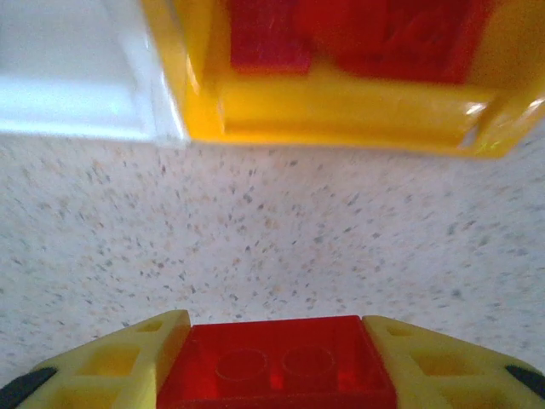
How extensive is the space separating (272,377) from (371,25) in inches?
4.46

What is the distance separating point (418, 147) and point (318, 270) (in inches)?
3.02

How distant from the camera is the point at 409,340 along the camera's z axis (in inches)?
2.86

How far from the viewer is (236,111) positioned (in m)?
0.114

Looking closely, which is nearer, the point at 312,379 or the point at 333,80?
the point at 312,379

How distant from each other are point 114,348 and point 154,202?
0.108 meters

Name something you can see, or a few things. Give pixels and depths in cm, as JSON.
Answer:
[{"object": "red brick", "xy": [277, 368], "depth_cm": 7.8}, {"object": "yellow bin", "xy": [341, 115], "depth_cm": 11.3}]

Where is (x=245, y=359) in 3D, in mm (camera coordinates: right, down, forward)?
(-7, 36, 79)

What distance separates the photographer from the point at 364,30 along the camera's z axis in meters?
0.114

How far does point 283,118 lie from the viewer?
0.115m

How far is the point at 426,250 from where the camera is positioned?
0.523 feet

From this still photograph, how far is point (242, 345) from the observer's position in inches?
3.27

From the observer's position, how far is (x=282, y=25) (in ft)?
0.390

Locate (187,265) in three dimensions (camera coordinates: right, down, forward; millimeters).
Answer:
(-45, 30, 173)

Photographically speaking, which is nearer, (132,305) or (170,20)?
(170,20)

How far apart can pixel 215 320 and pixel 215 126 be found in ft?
0.349

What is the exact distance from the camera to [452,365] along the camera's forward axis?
0.069m
